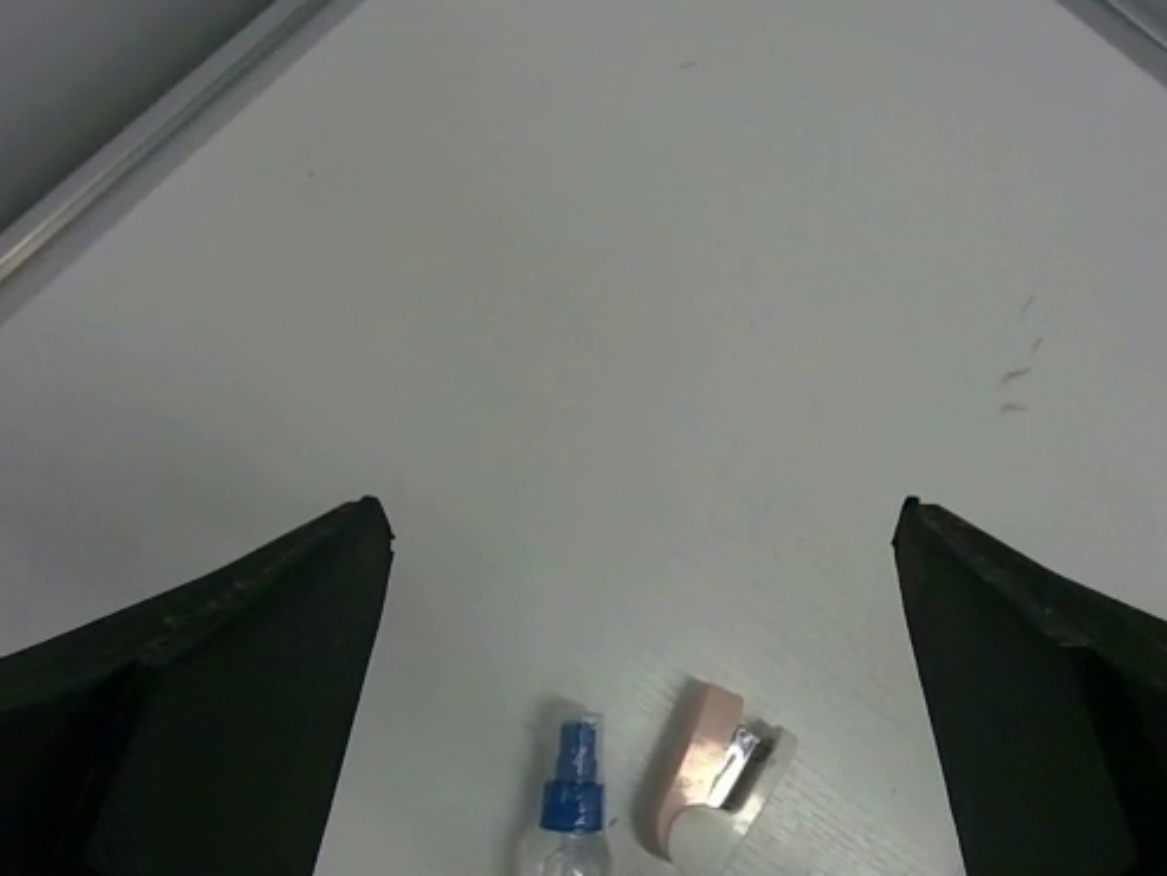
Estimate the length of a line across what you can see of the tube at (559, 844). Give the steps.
Actual size ≈ 3.1 cm
Edges: (519, 842), (607, 848)
Apparent size = √((607 − 519)² + (848 − 842)²) = 88 px
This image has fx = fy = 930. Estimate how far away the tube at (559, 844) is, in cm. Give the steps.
Depth = focal length × actual size ÷ apparent size = 930 × 3.1 ÷ 88 = 32.8 cm
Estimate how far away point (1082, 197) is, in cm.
48.9
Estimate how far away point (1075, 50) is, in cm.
51.5
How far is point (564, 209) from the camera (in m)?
0.42
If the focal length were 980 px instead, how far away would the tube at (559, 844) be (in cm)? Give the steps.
Depth = focal length × actual size ÷ apparent size = 980 × 3.1 ÷ 88 = 34.5 cm
